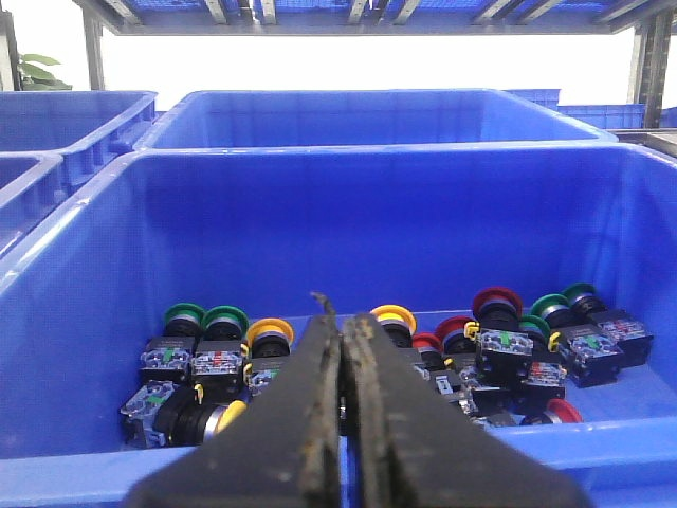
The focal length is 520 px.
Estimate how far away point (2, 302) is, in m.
0.219
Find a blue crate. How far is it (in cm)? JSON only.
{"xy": [394, 116], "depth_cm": 75.1}
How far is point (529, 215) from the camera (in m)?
0.456
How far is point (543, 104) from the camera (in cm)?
152.6
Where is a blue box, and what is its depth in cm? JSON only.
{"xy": [417, 228], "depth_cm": 45.1}
